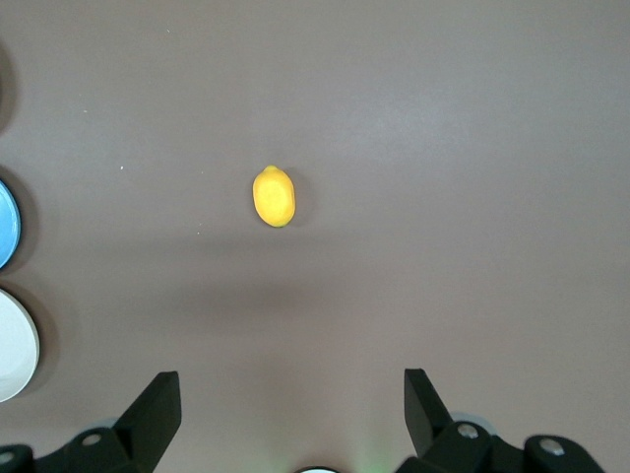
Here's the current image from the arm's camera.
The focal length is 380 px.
Distance of the spot at pixel 178,399 from the lens?

14.9 cm

how far the spot at pixel 465,277 from the spot at pixel 178,399

54.3 cm

If I'm looking through this camera, how far away is the spot at pixel 390,111?

56.9 cm

Distance from camera to the spot at pixel 480,21: does it exceed 20 cm?

yep

What's the depth to the spot at pixel 320,120?

57.7 cm

camera to the spot at pixel 427,367 distance pls

63.9 cm

What distance separates the spot at pixel 608,252 from the camera?

58.8 cm

